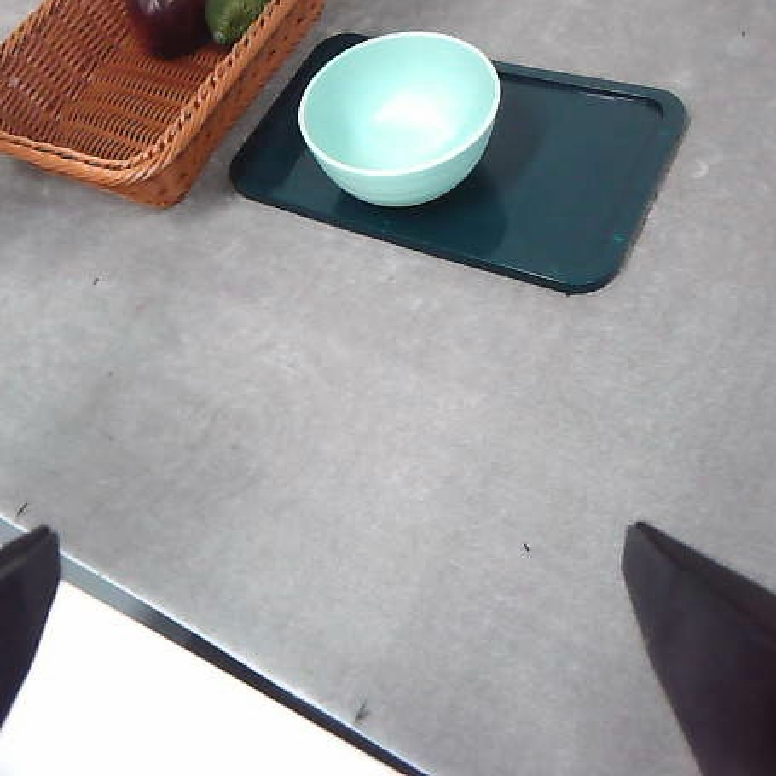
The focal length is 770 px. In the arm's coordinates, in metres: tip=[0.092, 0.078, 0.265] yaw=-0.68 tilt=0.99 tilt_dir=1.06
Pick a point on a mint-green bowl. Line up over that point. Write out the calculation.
Mint-green bowl: pixel (398, 115)
Going straight down, the gripper lands at: (482, 760)
Error right in the image ≈ -0.016 m
Error up in the image ≈ 0.375 m
Image right, in the arm's axes = (cos(yaw), sin(yaw)) = (cos(-0.68), sin(-0.68)) = (0.778, -0.629)
Image up, in the arm's axes = (-sin(yaw), cos(yaw)) = (0.629, 0.778)
Move = error right × image right + error up × image up = -0.016 × (0.778, -0.629) + 0.375 × (0.629, 0.778) = (0.223, 0.302) m
Goal = tip + move = (0.092, 0.078) + (0.223, 0.302) = (0.315, 0.380) m
Distance to move = √(0.223² + 0.302²) = 0.375 m
Lined up already (within 0.02 m)? 0.375 ≥ 0.02, so no
